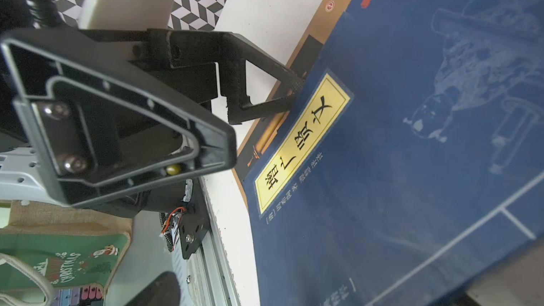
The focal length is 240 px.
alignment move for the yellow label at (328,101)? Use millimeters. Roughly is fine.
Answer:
right: 30; up: 47
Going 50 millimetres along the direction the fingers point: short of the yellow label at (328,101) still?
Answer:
yep
